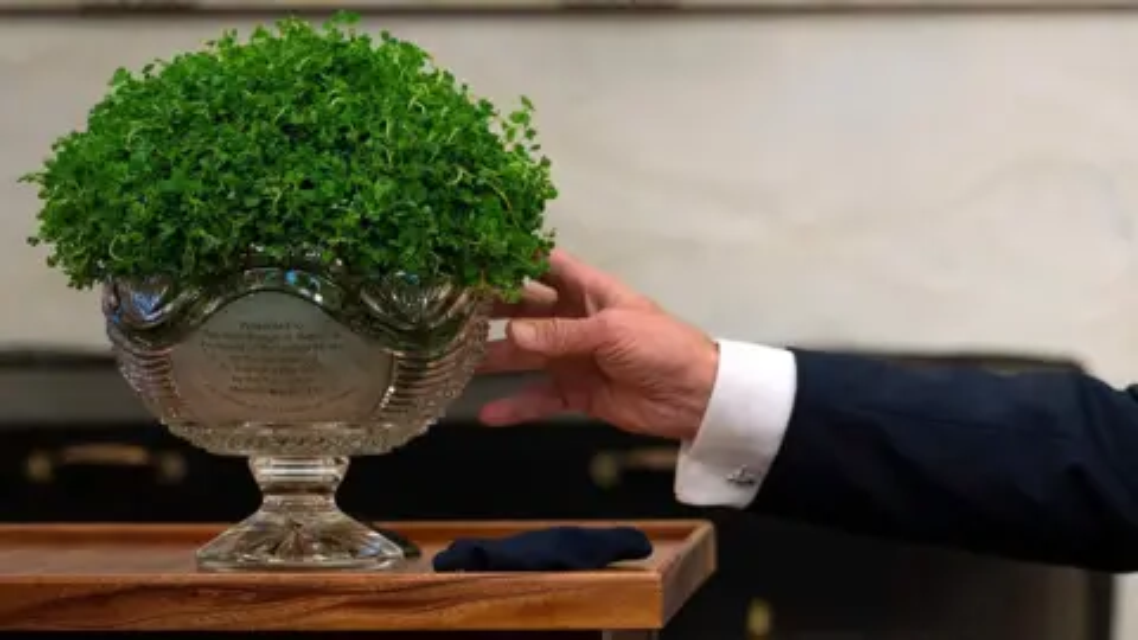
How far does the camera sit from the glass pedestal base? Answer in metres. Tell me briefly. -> 1.72 m or so.
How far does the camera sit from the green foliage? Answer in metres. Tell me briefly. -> 1.61 m or so.
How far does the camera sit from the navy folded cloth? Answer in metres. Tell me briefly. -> 1.63 m or so.
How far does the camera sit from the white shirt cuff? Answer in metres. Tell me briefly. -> 1.90 m or so.
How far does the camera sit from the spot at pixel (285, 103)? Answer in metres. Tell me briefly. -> 1.63 m or so.
